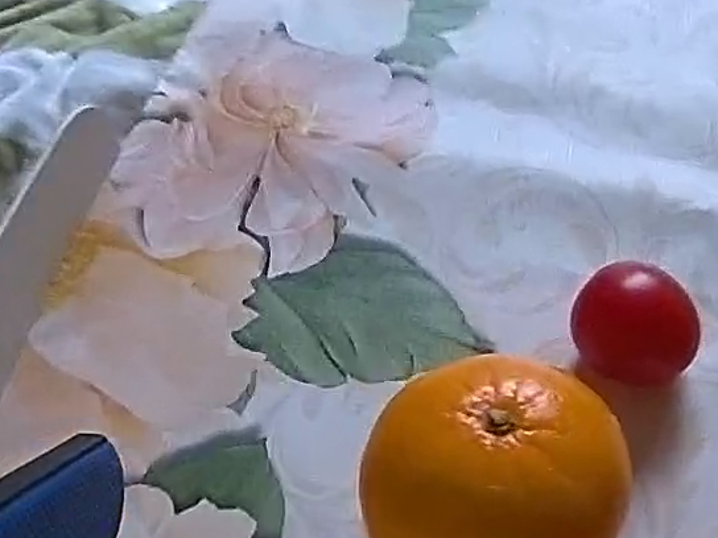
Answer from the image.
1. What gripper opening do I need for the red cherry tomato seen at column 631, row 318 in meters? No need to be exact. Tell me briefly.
Somewhere near 0.03 m.
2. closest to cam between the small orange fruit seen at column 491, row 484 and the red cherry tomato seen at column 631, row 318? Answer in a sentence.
The nearer one is the small orange fruit.
